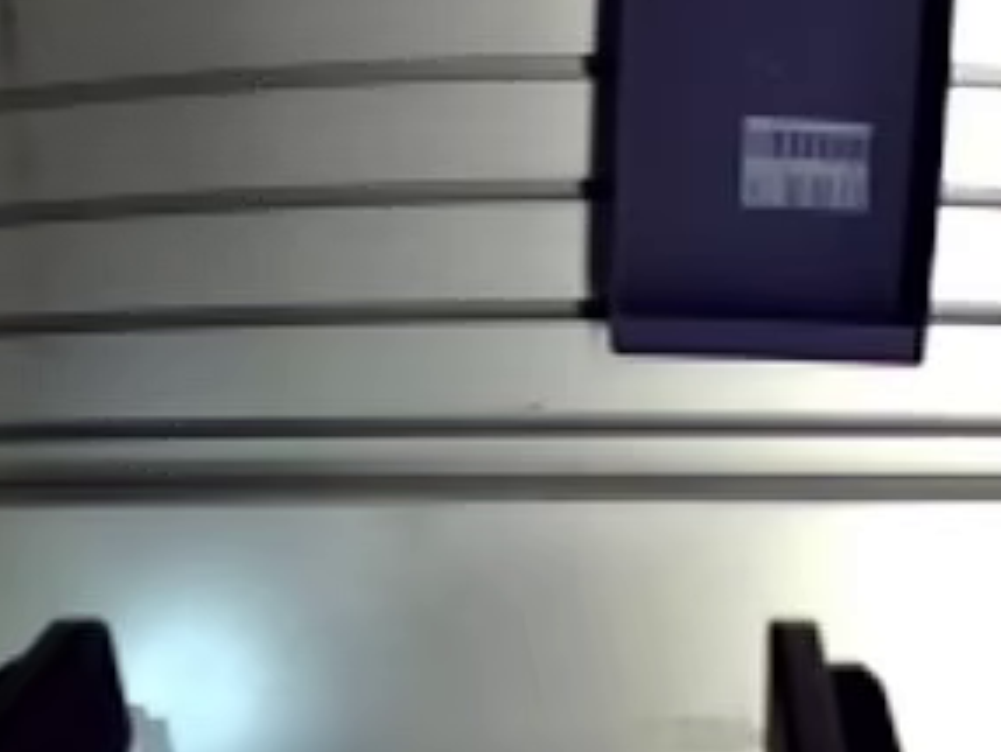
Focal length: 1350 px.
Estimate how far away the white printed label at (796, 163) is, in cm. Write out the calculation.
Physical size ≈ 5.0 cm
Edge pixels: (744, 161), (870, 168)
Apparent size = √((870 - 744)² + (168 - 161)²) = 126 px
Depth = focal length × physical size / apparent size = 1350 × 5.0 / 126 = 53.6 cm
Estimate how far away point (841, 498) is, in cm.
57.3
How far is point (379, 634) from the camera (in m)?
0.59
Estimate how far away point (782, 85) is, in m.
0.51
